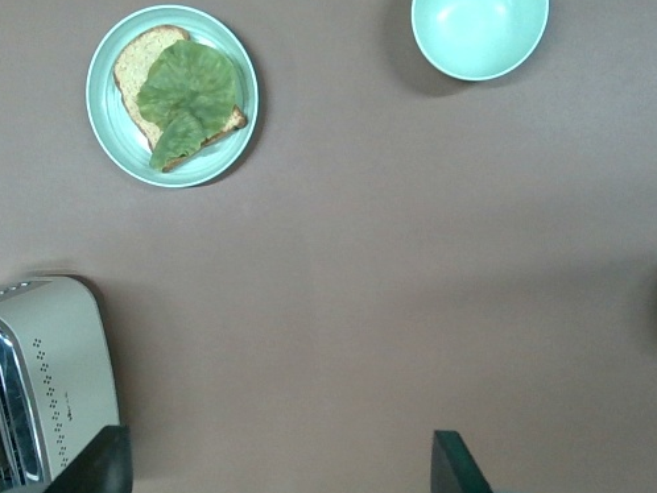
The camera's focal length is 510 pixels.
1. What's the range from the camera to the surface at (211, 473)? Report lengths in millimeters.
Maybe 670 millimeters.
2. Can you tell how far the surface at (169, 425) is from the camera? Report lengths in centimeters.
The surface at (169, 425) sits about 66 centimeters away.
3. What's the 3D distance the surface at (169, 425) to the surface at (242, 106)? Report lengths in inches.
Looks like 17 inches.
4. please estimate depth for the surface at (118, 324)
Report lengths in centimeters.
Its depth is about 64 centimeters.
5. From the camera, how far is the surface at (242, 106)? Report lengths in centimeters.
About 59 centimeters.
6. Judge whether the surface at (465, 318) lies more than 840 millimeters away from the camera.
no
